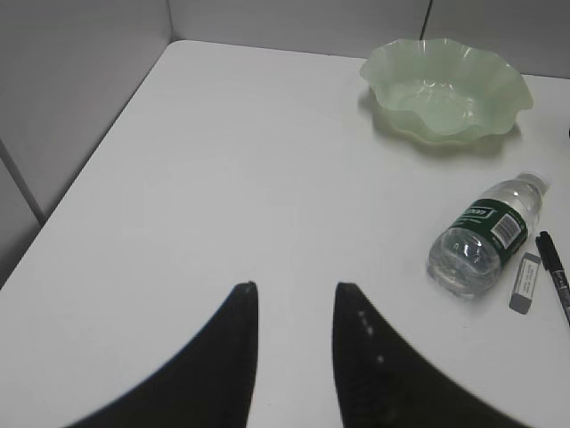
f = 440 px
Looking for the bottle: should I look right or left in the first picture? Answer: right
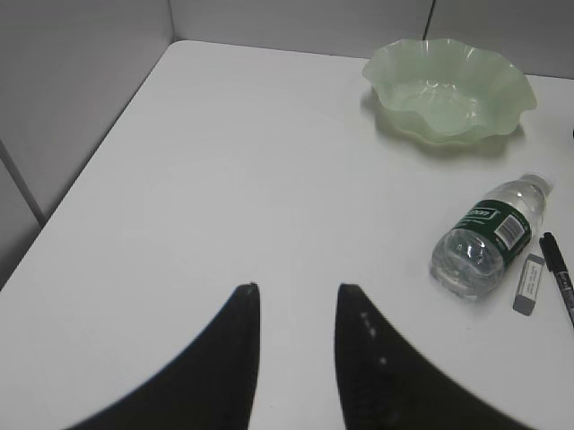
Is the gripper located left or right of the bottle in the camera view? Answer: left
